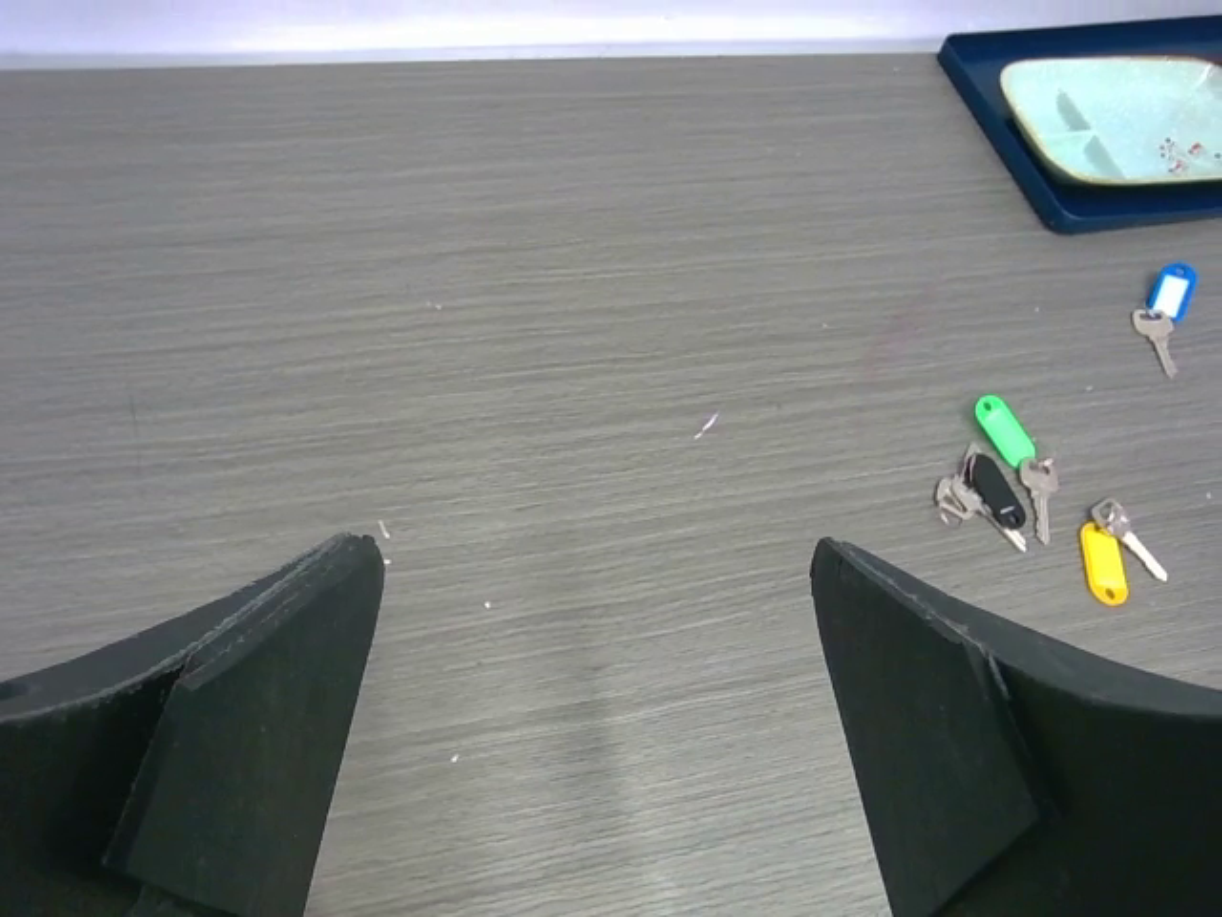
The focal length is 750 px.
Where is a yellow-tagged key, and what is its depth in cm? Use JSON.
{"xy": [1100, 549], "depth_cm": 41.6}
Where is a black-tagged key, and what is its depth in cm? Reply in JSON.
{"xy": [986, 478], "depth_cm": 42.7}
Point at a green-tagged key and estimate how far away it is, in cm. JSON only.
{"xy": [995, 415], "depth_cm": 44.2}
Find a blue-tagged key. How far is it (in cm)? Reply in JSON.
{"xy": [1169, 300], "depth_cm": 50.3}
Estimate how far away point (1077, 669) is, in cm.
8.2
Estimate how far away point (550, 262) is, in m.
0.47
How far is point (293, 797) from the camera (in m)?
0.11
